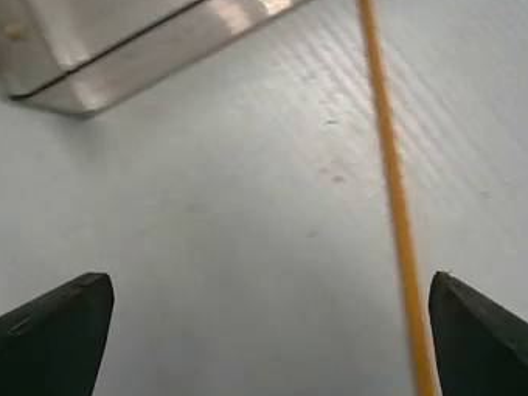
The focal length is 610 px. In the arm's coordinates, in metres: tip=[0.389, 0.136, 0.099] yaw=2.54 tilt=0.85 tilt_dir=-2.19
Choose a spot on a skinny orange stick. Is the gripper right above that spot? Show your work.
Skinny orange stick: at (381, 100)
Going straight down, the gripper lands at: (273, 254)
Error right in the image ~ 0.041 m
Error up in the image ~ 0.060 m
Image right, in the arm's axes = (cos(yaw), sin(yaw)) = (cos(2.54), sin(2.54)) = (-0.824, 0.566)
Image up, in the arm's axes = (-sin(yaw), cos(yaw)) = (-0.566, -0.824)
Move = error right * image right + error up * image up = 0.041 * (-0.824, 0.566) + 0.060 * (-0.566, -0.824) = (-0.068, -0.026) m
Target = tip + move = (0.389, 0.136) + (-0.068, -0.026) = (0.321, 0.110) m
Length of the move = sqrt((-0.068)**2 + (-0.026)**2) = 0.073 m
Lined up (within 0.02 m)? 0.073 >= 0.02, so no
